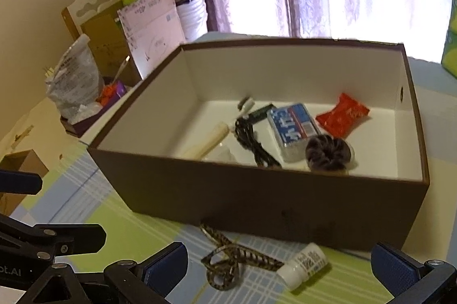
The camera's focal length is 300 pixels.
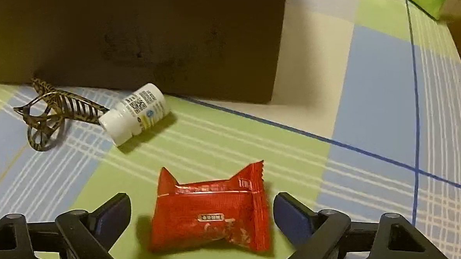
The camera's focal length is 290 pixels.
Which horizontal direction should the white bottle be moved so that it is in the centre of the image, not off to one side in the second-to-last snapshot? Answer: left
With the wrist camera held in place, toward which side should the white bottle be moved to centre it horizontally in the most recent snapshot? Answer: right
